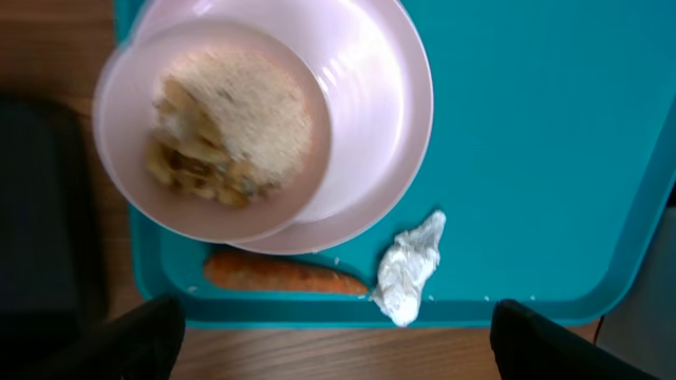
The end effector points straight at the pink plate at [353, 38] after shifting 1.0 cm to the right and 6.4 cm up.
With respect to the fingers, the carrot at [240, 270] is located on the left.
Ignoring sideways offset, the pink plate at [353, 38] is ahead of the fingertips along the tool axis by 16.8 cm.
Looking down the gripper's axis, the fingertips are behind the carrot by 11.3 cm.
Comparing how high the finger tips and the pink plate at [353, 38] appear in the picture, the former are lower.
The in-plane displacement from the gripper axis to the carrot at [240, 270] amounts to 6.6 cm to the left and 7.7 cm down.
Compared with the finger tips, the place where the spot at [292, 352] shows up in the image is lower.
